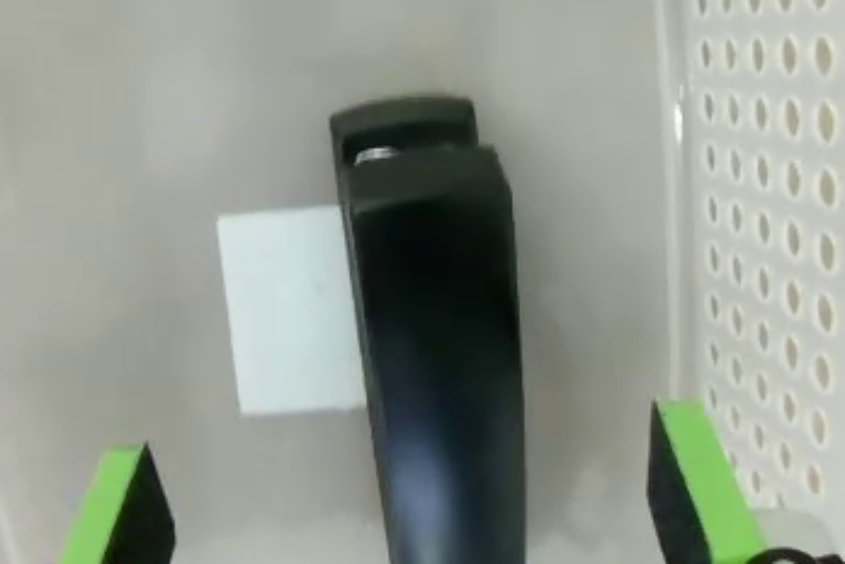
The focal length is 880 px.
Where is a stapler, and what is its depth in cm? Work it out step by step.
Position in the image: (430, 363)
Opposite edges: (362, 371), (521, 349)
Size in the image = √((521 - 362)² + (371 - 349)²) = 161 px
True size ≈ 2.9 cm
Depth = focal length × true size / size in the image = 880 × 2.9 / 161 = 15.9 cm
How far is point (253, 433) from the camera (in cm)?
21.3
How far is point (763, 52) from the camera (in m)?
0.166
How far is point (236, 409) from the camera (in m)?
0.212
